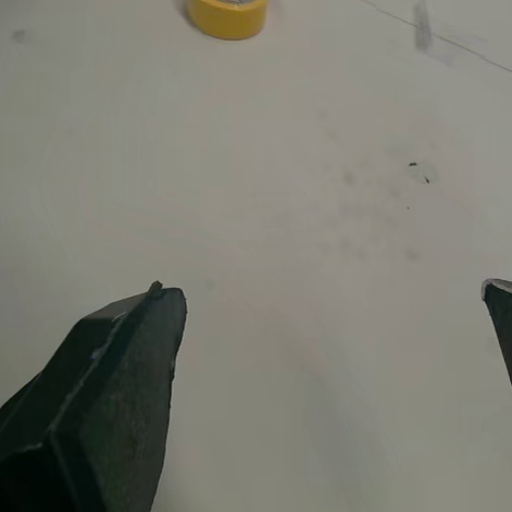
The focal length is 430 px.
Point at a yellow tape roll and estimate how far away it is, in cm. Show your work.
Pixel: (222, 19)
Opposite edges: (189, 13), (265, 13)
Span in pixels = 265 - 189 = 76 px
Actual span ≈ 4.1 cm
Distance from the camera = focal length · actual span / span in pixels = 430 · 4.1 / 76 = 23.2 cm
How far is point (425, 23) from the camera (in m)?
0.277
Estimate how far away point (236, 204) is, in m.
0.184
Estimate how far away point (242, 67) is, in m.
0.222
